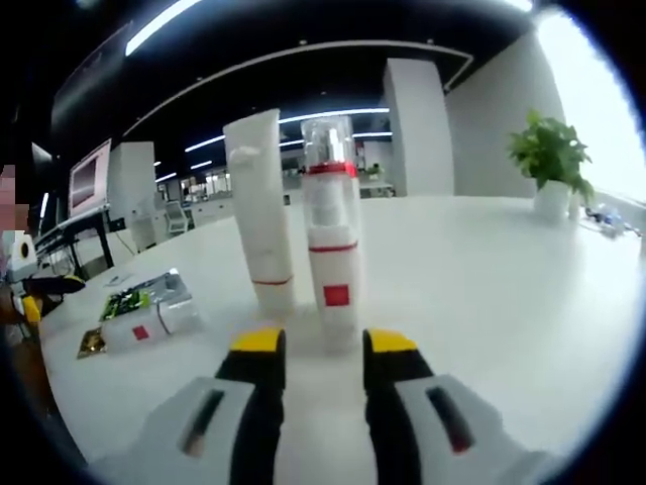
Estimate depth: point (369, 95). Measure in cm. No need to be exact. Looks like 335cm.
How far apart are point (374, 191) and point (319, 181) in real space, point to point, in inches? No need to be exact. About 108in, straight-line.
